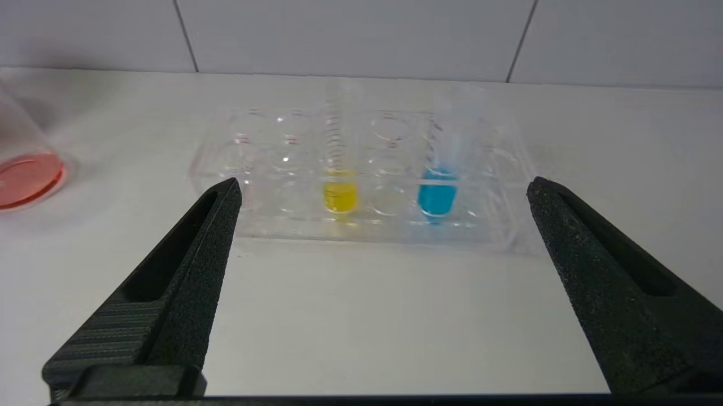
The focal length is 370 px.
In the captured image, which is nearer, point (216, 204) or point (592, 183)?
point (216, 204)

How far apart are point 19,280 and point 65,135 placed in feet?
0.586

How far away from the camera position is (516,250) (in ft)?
0.995

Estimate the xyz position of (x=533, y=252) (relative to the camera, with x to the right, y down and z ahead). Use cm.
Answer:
(14.6, 4.4, 30.2)

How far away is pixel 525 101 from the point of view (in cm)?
44.4

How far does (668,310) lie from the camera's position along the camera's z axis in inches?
2.71

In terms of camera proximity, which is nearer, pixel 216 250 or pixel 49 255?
pixel 216 250

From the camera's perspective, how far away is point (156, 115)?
0.407 metres

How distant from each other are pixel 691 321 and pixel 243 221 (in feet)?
0.958

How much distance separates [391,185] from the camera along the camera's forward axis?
341mm

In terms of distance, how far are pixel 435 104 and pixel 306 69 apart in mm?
169

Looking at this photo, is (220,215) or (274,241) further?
(274,241)

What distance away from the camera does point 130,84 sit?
0.445 meters

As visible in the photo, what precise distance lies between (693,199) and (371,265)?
12.70 inches

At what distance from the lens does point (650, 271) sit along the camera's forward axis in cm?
7.8

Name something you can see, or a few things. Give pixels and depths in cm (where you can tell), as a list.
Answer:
- blue pigment tube [438, 192]: 27.0 cm
- clear rack [271, 164]
- yellow tube [340, 194]: 28.2 cm

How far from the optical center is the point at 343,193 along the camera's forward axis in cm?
28.2

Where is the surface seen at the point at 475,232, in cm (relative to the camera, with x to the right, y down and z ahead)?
(10.2, 2.7, 31.4)
